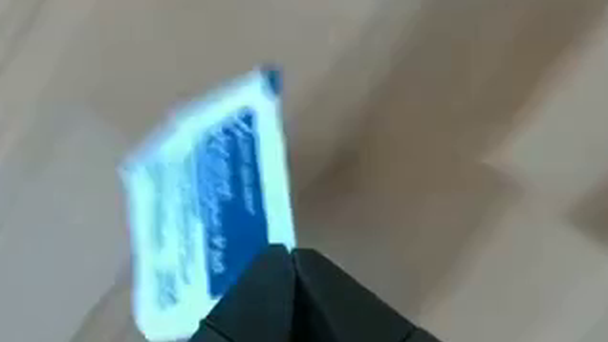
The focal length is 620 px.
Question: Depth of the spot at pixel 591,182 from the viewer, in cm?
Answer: 15.3

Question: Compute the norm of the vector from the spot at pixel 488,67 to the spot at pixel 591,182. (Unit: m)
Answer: 0.037

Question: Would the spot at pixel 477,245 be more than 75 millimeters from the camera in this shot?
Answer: Yep.

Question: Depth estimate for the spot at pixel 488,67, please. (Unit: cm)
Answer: 14.6

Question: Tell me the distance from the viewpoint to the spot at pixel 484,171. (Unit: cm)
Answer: 15.2

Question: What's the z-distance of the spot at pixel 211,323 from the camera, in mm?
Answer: 74

